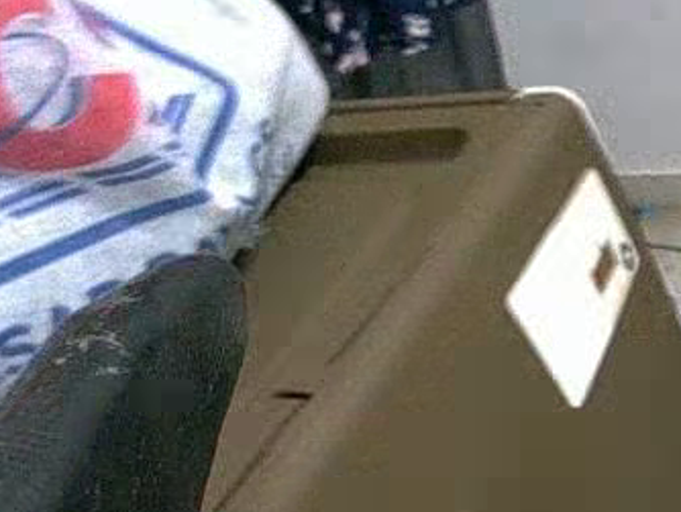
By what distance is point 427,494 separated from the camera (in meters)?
0.219

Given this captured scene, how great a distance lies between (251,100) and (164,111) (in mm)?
38

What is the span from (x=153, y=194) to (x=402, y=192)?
10.4cm

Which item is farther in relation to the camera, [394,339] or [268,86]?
[268,86]

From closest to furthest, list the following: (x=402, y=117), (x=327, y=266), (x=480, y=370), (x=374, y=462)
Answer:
1. (x=374, y=462)
2. (x=480, y=370)
3. (x=327, y=266)
4. (x=402, y=117)

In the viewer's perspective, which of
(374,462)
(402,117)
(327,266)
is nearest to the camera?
(374,462)

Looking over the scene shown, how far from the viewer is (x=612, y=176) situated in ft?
1.127

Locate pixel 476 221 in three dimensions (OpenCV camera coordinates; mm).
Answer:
(45, -11, 271)

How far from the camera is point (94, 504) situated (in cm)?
6.5

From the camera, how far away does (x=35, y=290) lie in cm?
25.0

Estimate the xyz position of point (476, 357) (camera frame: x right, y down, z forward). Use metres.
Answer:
(0.041, 0.031, 0.247)

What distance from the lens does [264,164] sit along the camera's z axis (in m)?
0.320

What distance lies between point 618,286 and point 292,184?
0.146 m

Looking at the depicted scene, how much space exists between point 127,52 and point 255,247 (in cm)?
8.8

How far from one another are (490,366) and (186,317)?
179mm

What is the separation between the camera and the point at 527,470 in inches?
9.96

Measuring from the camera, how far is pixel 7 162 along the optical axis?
246mm

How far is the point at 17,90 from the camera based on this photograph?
0.238m

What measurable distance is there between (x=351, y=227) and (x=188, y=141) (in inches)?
2.72

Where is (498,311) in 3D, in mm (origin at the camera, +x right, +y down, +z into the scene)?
(50, 18, 261)

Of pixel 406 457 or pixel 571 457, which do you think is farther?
pixel 571 457

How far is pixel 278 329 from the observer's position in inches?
10.72

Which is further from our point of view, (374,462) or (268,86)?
(268,86)
